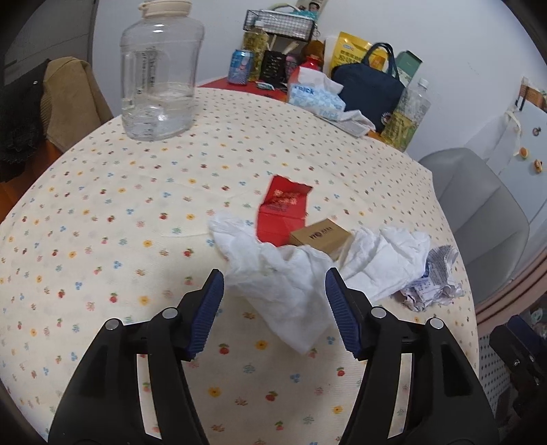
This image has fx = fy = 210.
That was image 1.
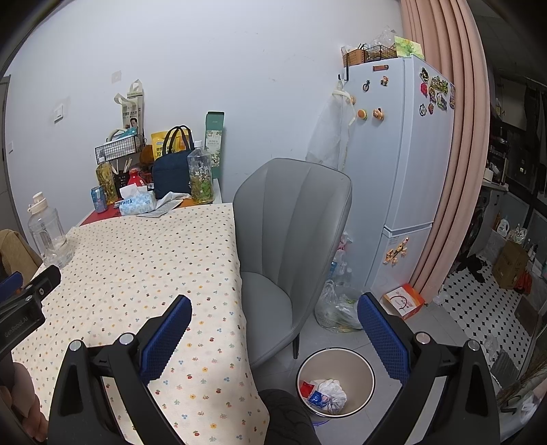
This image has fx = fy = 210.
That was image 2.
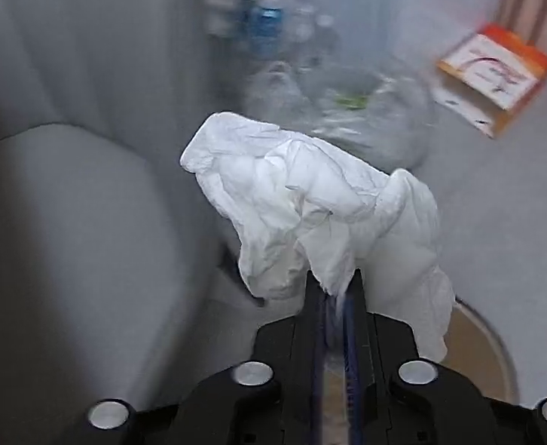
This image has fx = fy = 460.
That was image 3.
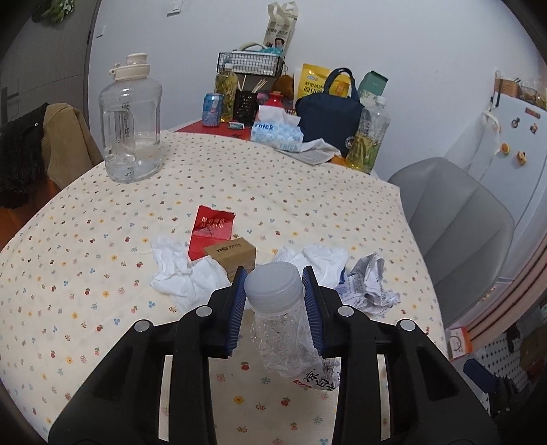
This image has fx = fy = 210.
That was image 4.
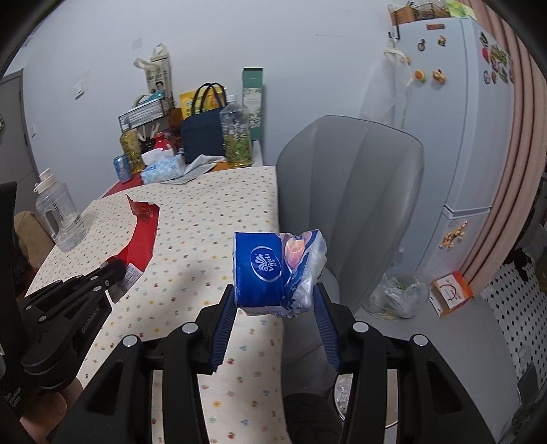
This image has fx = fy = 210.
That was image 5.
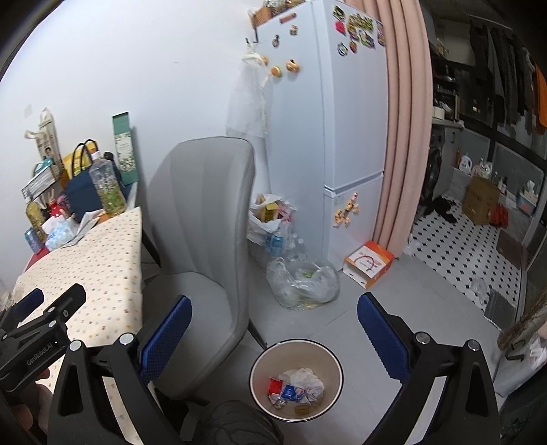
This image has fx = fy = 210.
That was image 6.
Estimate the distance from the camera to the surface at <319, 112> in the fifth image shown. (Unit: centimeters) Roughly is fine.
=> I'd estimate 90 cm.
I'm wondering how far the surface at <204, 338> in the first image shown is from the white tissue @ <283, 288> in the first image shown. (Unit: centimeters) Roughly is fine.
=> Somewhere around 7 cm.
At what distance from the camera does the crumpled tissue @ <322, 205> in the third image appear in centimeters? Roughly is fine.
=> Around 11 cm.
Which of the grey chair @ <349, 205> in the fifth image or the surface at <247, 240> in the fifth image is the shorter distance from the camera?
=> The surface at <247, 240> in the fifth image, I think.
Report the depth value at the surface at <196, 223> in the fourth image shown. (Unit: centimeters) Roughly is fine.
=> 23 cm from the camera.
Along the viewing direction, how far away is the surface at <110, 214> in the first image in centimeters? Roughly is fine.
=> Its depth is about 16 cm.
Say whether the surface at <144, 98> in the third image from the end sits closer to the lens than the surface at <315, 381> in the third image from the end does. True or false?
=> false
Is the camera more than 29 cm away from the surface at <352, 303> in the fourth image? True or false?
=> false
